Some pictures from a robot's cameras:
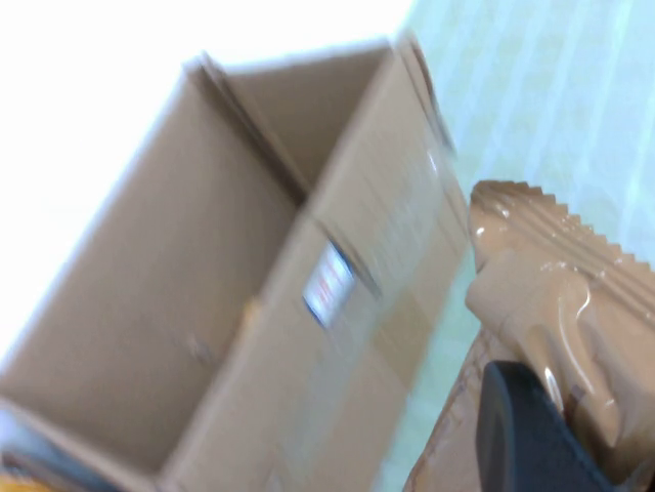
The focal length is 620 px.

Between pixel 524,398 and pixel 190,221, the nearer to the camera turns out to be pixel 524,398.
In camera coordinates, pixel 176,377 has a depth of 19.3 in.
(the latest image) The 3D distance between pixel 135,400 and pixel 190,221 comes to 5.5 in.
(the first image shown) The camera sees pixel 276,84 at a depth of 18.0 in.
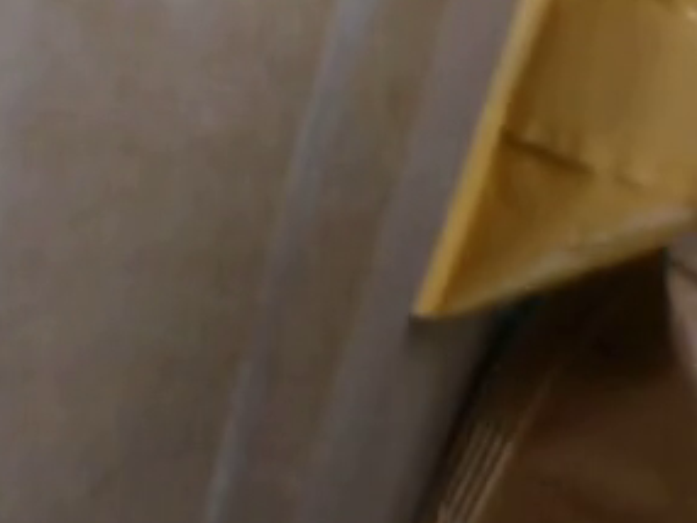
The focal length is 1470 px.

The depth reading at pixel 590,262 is 4.8 in.
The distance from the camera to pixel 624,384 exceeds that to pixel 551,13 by 0.9 in.
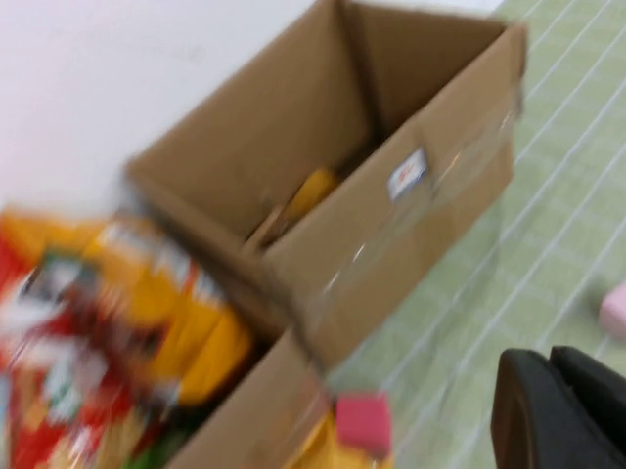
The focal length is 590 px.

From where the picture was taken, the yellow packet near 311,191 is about 24.7 in away.
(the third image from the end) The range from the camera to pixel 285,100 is 18.5 in.
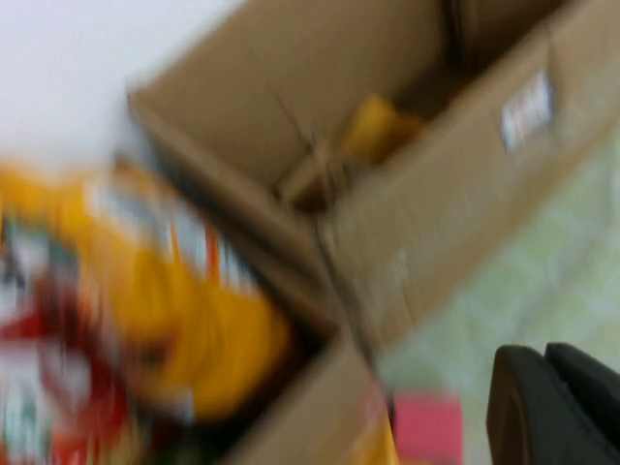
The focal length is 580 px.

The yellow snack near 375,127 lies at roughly 19.9 in from the camera.
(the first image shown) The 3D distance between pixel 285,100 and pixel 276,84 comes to 0.6 in.
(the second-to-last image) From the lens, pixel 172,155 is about 19.9 in away.
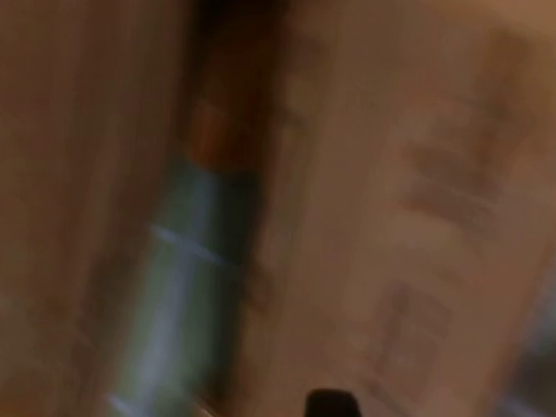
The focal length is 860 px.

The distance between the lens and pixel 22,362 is 6.0 in.
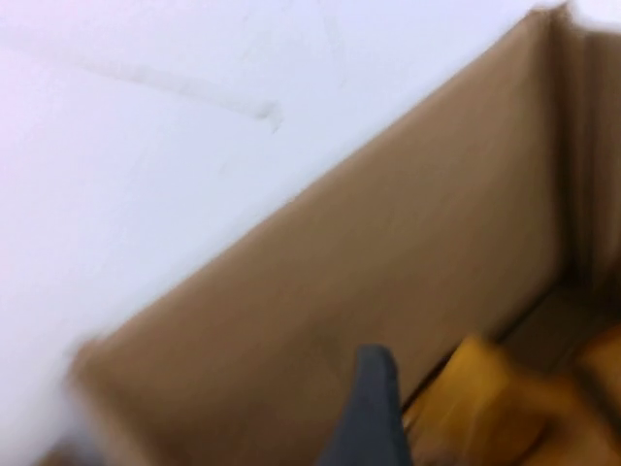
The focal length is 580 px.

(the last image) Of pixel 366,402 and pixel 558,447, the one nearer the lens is pixel 366,402.
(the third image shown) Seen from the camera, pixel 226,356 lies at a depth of 15.5 in.
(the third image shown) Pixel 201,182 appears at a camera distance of 21.1 in.
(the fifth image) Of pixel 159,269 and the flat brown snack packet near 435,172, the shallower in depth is the flat brown snack packet near 435,172.
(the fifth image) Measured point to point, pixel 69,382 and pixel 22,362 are 1.0 in apart.
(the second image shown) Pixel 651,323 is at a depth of 5.7 in.
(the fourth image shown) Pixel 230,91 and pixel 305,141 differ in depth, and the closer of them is pixel 230,91.
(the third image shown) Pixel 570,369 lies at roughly 3.9 in from the camera.
